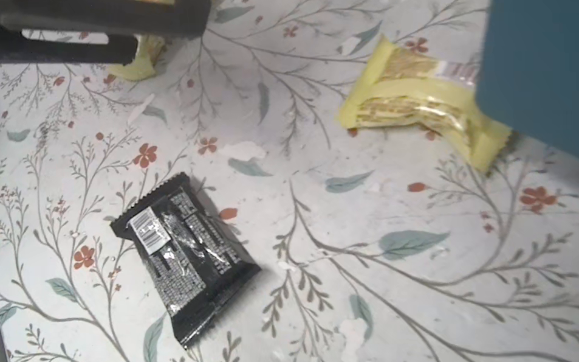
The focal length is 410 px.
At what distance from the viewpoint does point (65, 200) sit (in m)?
0.268

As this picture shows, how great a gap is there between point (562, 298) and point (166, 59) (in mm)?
291

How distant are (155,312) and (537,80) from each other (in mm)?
187

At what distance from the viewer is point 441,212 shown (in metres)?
0.217

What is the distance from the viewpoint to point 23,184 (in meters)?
0.285

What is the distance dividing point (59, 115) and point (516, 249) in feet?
1.071

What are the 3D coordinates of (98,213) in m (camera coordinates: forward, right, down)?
(0.256, -0.130, 0.020)

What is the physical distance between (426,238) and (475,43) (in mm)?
128

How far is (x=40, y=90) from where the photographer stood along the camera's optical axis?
34.9 cm

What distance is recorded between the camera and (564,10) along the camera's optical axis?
114mm

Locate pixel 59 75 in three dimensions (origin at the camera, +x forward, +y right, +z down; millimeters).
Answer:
(354, -211, -89)

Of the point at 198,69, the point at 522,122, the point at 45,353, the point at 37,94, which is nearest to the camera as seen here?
the point at 522,122

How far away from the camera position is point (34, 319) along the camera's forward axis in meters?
0.220

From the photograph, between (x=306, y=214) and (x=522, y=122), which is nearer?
(x=522, y=122)

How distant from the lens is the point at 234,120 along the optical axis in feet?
0.913

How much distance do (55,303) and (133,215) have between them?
71mm

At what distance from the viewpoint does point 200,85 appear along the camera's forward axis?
0.304 meters

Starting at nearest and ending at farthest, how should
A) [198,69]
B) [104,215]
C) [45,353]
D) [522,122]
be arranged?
[522,122]
[45,353]
[104,215]
[198,69]

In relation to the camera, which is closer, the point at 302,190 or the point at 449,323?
the point at 449,323

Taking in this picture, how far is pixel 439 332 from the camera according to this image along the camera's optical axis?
0.184 meters

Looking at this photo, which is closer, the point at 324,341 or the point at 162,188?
the point at 324,341

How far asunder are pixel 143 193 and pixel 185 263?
0.072 meters

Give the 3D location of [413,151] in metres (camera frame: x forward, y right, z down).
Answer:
(0.241, 0.064, -0.013)
